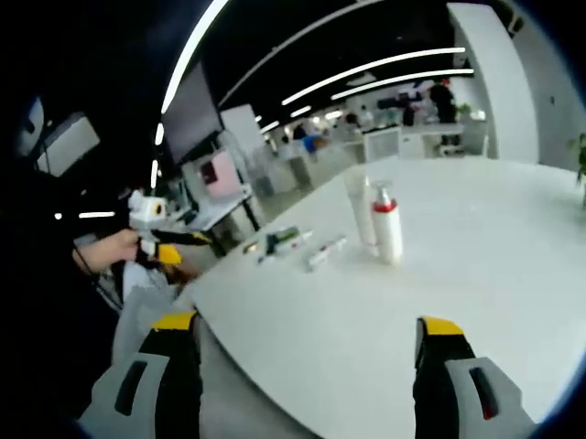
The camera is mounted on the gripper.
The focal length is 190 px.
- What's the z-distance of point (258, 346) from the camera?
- 29.9 cm or so.
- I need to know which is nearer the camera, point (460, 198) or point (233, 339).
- Point (233, 339) is nearer.
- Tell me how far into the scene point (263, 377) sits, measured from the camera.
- Close to 23.7 cm.
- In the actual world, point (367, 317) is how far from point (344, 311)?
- Somewhere around 4.5 cm.
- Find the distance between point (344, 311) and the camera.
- About 31.2 cm from the camera.
